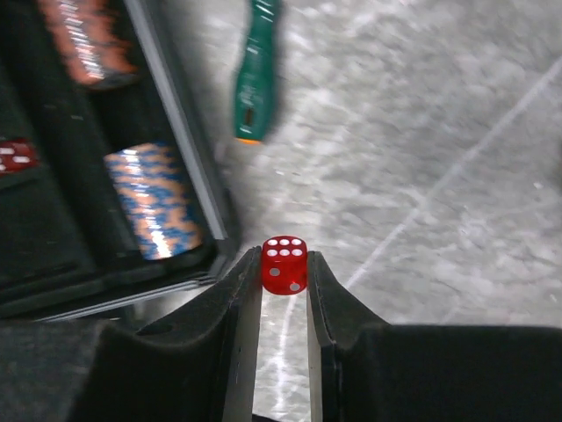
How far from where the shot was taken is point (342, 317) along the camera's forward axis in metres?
0.07

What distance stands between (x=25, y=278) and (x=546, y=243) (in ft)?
1.25

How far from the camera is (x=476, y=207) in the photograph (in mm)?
255

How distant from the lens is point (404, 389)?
2.9 centimetres

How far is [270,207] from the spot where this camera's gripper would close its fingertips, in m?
0.12

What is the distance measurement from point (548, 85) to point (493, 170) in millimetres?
61

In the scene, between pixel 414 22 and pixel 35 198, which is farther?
pixel 35 198

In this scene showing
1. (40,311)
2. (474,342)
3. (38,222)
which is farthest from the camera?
(38,222)

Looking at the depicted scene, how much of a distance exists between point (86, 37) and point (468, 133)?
23.3 centimetres

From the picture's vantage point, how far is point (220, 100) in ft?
0.83

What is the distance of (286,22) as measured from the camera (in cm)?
23.5

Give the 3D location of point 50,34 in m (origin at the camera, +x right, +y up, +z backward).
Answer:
(-0.143, 0.109, -0.241)

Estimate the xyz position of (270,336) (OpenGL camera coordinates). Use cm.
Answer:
(-0.1, -1.3, -3.8)

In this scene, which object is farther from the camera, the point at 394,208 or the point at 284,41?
the point at 394,208

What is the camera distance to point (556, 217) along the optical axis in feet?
0.82

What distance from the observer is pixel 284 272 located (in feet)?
0.38

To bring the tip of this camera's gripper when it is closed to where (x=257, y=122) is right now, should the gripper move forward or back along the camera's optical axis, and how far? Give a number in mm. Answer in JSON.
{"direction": "forward", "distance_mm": 80}

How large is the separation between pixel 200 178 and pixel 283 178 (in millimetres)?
66

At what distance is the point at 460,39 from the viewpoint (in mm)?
227

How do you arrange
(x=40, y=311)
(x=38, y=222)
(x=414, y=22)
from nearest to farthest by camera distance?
1. (x=414, y=22)
2. (x=40, y=311)
3. (x=38, y=222)

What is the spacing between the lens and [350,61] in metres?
0.24

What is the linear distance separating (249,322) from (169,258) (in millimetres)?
175

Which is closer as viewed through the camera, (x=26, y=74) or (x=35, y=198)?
(x=26, y=74)

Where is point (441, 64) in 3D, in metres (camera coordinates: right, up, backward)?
(0.100, 0.091, -0.232)

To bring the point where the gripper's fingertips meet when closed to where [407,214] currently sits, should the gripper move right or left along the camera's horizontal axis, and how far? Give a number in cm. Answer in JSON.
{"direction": "right", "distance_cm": 8.6}

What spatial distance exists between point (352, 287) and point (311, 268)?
0.17 m

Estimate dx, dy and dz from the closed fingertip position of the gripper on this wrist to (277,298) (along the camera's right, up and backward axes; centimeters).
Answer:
(-0.2, -0.3, 5.6)
